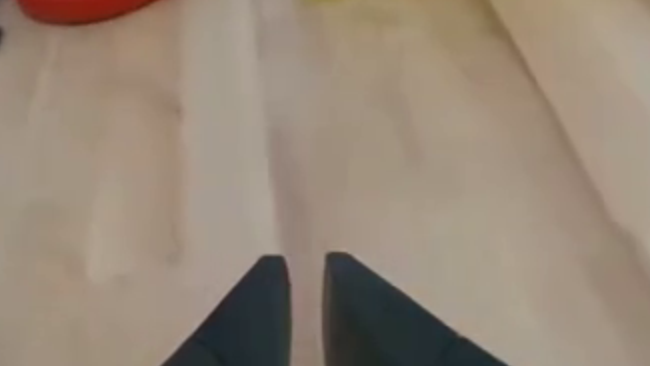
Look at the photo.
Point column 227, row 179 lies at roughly 32.0 cm from the camera.
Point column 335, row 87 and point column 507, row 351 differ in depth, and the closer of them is point column 507, row 351.
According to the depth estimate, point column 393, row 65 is 36.0 cm from the camera.
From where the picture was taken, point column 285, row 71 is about 36.7 cm away.
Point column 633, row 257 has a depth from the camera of 27.2 cm.
